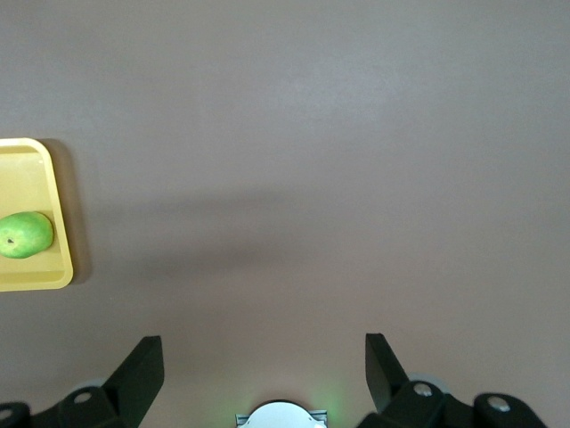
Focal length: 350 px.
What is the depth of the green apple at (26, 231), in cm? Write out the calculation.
Physical size ~ 7.6 cm
Edges: (26, 211), (26, 257)
Size in pixels = 257 - 211 = 46 px
Depth = focal length * physical size / size in pixels = 350 * 7.6 / 46 = 57.8 cm
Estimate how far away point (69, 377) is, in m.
0.684
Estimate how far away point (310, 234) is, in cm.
60.8
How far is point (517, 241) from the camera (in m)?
0.604
